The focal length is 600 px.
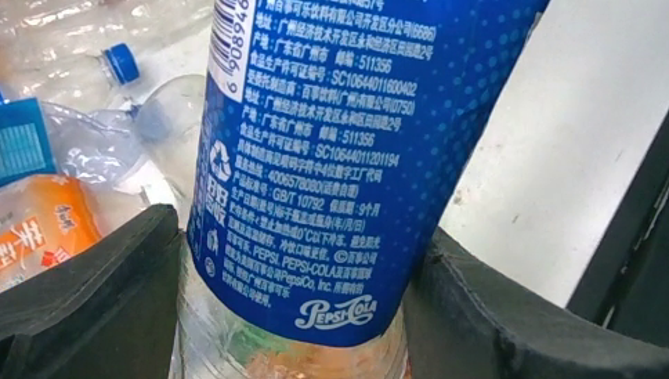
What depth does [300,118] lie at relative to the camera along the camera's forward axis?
95mm

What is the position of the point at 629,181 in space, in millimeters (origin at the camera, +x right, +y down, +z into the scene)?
(217, -6, 449)

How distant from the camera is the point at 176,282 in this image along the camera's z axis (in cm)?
13.4

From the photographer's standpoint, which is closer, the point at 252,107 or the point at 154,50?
the point at 252,107

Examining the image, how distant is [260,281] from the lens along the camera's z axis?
108 millimetres

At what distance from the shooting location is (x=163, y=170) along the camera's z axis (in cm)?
44.5

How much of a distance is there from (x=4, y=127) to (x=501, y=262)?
35.7 cm

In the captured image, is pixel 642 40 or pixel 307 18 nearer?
pixel 307 18

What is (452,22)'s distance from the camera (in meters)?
0.090

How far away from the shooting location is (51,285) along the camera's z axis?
0.091 meters

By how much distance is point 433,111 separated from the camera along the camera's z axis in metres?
0.097

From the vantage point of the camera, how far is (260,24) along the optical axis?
0.298 feet

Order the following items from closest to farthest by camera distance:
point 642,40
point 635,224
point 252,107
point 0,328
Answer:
1. point 0,328
2. point 252,107
3. point 635,224
4. point 642,40

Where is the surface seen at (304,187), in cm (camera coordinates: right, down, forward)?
(-0.5, 0.0, 10.0)

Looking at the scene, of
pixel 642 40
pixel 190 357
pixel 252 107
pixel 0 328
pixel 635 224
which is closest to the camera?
pixel 0 328

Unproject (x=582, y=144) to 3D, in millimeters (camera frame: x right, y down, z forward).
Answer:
(188, -35, 461)

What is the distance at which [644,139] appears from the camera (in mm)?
462

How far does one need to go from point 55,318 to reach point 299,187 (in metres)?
0.042

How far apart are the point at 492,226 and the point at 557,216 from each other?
48 mm

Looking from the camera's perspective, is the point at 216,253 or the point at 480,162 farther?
the point at 480,162

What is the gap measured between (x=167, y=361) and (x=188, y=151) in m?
0.335

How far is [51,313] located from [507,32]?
8.0cm

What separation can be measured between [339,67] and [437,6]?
17 millimetres
